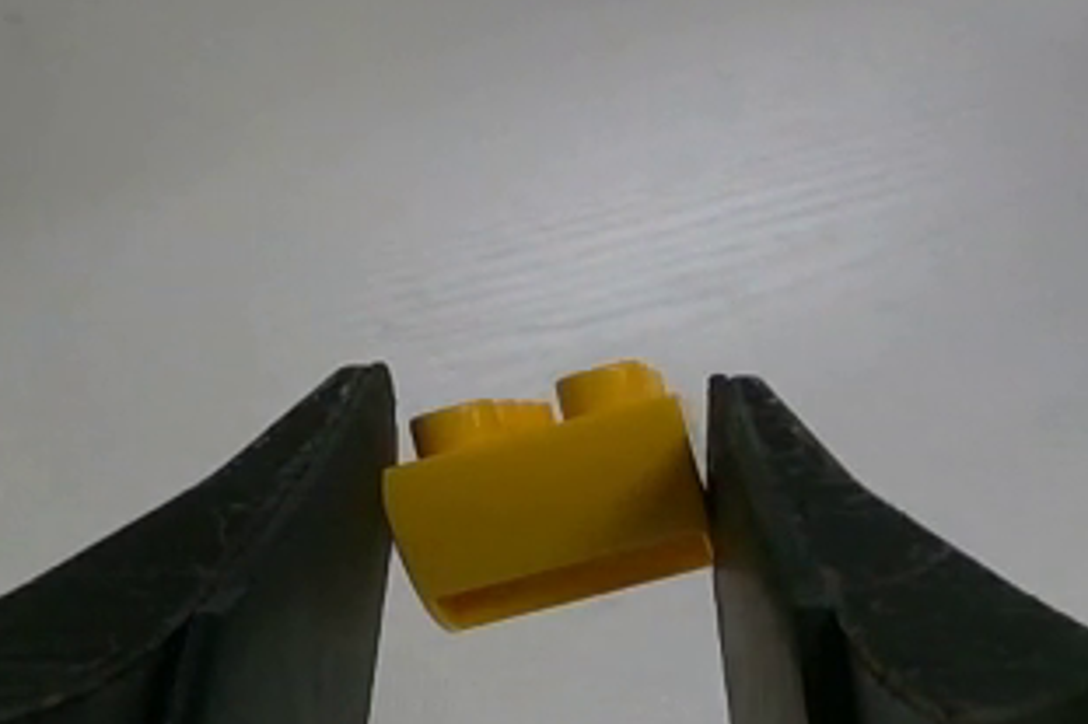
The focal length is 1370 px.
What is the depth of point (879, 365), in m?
0.416
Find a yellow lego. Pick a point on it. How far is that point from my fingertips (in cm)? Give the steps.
Where the fingertips would meet: pixel (547, 400), depth ≈ 14.9 cm
Yellow lego: pixel (526, 512), depth ≈ 13.6 cm
Ahead = object depth - fingertip depth = 13.6 - 14.9 = -1.3 cm
Right of the fingertips ≈ -0.2 cm
Down from the fingertips ≈ 1.0 cm
Distance = √(ahead² + right² + down²) = √((-1.3)² + (-0.2)² + 1.0²) = 1.7 cm
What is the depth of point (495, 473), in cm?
13.6
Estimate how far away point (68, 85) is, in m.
0.383
